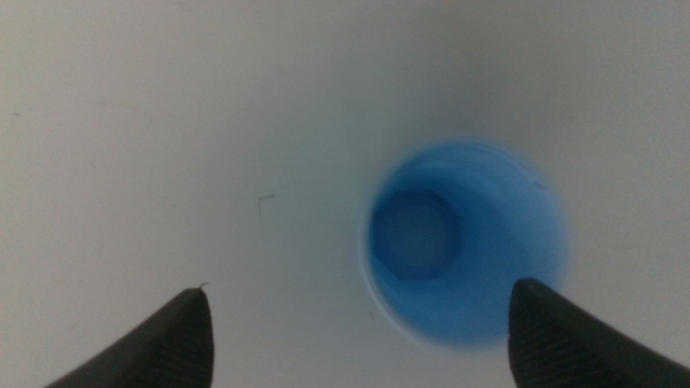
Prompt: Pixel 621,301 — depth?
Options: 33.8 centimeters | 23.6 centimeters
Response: 23.6 centimeters

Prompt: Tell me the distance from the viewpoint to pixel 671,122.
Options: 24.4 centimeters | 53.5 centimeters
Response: 24.4 centimeters

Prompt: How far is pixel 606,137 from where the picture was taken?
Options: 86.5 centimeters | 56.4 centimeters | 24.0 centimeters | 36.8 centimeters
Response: 24.0 centimeters

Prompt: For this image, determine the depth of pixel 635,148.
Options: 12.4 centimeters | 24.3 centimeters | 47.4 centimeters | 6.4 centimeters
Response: 24.3 centimeters

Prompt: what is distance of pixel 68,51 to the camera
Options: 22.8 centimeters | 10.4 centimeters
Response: 22.8 centimeters

